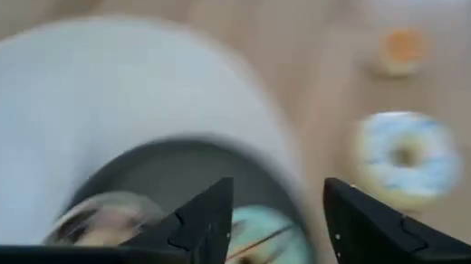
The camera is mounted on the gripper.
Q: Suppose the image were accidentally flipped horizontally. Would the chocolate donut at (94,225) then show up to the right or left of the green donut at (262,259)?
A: right
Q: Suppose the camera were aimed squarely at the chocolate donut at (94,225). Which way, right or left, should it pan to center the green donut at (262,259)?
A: right
